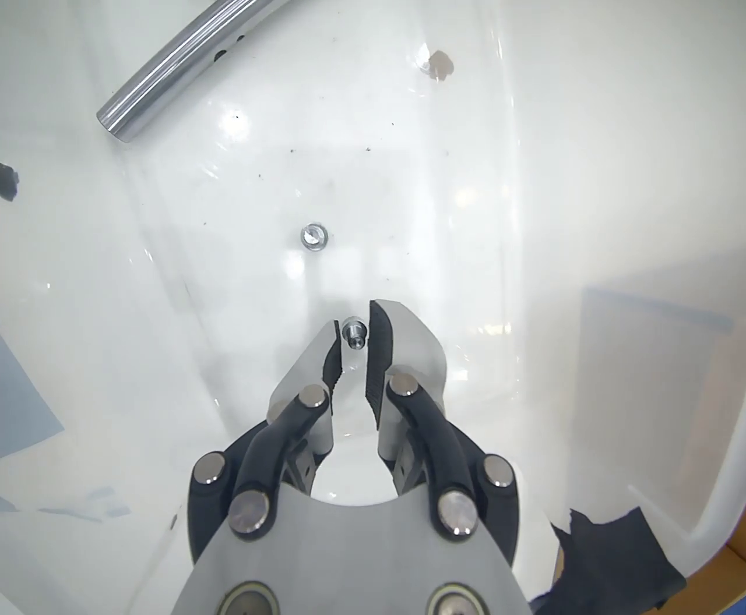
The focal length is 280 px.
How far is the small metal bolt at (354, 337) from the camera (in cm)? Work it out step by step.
Physical span: about 1.4 cm
Opposite edges: (354, 317), (354, 349)
Span in pixels = 349 - 317 = 32 px
Distance from the camera = focal length * physical span / span in pixels = 280 * 1.4 / 32 = 12.2 cm
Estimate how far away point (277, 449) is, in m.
0.068
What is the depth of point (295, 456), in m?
0.072
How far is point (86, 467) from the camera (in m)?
0.153
